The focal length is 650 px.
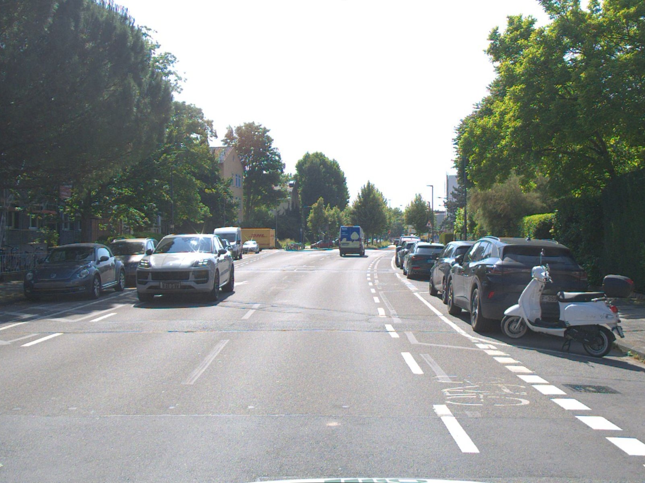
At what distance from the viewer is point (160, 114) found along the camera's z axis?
23721 mm

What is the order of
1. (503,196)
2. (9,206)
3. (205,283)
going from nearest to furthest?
(205,283) < (503,196) < (9,206)

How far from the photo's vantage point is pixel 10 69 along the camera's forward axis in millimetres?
18280

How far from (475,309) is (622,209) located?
7.56 m

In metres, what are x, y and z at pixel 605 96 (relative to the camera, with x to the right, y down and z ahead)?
(6.88, -3.36, 15.60)

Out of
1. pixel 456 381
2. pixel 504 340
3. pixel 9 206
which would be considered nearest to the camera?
pixel 456 381

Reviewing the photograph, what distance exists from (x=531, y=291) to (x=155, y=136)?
18891 millimetres

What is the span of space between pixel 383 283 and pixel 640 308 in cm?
1007

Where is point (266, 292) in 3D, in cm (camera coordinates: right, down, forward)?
(-165, 142, 1918)

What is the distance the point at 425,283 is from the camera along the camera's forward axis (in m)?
23.0

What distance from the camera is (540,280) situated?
978 cm

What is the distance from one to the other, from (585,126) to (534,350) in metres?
8.77

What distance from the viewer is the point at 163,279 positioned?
54.3 feet

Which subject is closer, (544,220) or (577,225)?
(577,225)

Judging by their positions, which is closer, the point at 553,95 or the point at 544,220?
the point at 553,95

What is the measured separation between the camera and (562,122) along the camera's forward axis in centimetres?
1706

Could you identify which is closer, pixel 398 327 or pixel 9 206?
pixel 398 327

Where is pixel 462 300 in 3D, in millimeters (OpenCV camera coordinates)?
(2776, 1120, 12833)

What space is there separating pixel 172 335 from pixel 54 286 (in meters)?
7.94

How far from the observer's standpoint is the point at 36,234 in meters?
39.9

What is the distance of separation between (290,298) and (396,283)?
22.2ft

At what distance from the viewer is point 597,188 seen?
21.9 m

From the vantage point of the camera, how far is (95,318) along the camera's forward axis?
13.3m
